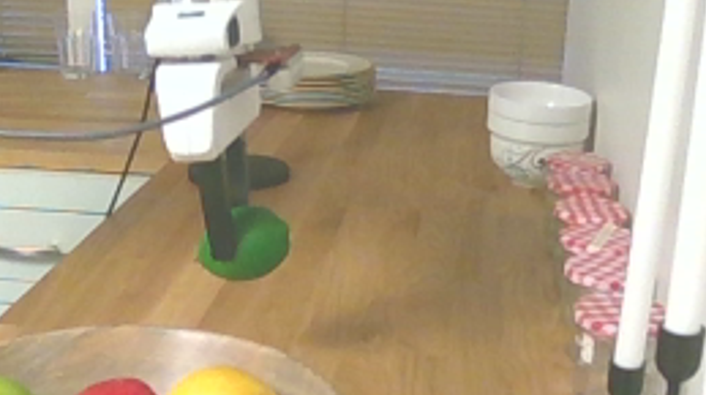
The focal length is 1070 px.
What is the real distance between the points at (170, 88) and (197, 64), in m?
0.028
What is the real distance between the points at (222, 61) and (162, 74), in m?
0.047
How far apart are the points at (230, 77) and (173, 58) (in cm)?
8.2
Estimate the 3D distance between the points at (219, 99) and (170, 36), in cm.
6.5
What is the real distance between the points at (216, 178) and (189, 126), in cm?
7.8
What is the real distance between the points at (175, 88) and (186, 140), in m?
0.040
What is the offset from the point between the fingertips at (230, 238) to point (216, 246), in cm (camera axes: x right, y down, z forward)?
-0.7, 0.6, -3.1
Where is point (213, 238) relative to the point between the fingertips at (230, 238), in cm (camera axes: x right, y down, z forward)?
-0.8, -0.1, -3.4
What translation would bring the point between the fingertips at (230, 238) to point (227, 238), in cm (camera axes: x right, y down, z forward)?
0.3, -0.1, -3.5
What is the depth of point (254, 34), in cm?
87.3
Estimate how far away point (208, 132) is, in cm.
81.2
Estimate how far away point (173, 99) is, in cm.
80.9
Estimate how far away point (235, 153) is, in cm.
94.3
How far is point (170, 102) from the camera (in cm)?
81.0
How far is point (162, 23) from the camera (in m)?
0.826
